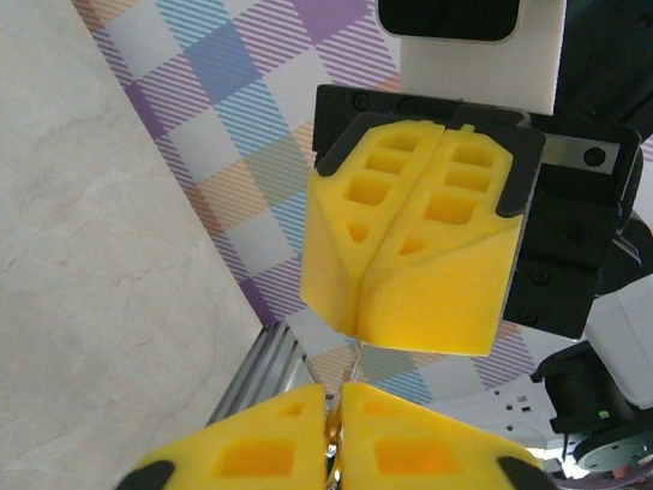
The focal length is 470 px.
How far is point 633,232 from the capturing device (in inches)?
9.91

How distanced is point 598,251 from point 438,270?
8.1 centimetres

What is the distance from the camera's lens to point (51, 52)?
532 millimetres

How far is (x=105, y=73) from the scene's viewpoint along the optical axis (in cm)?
61.2

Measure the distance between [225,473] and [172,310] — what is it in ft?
1.66

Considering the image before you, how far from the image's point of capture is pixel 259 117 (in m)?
0.70

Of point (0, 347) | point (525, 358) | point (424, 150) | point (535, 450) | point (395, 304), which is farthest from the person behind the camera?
point (525, 358)

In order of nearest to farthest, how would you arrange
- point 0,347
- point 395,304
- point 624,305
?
point 395,304, point 624,305, point 0,347

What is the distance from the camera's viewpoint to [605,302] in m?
0.30

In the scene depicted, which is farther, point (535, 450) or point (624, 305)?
point (535, 450)

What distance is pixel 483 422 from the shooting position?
1.415 ft

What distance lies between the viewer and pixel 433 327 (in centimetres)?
9.5

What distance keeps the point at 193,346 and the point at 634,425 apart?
438mm

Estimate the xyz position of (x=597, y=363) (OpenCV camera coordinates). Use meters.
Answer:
(0.228, 0.099, 0.395)

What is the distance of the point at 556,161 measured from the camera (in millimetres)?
144

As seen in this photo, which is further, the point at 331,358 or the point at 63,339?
the point at 331,358

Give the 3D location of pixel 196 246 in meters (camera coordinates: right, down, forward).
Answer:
(-0.178, 0.002, 0.644)

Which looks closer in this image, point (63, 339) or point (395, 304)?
point (395, 304)

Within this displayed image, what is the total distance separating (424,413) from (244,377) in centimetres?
58.0

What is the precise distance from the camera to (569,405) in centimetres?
39.9

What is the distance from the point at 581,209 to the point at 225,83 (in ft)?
2.08

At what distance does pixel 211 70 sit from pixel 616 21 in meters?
0.60

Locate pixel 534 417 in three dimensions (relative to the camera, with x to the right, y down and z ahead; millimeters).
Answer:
(183, 151, 415)
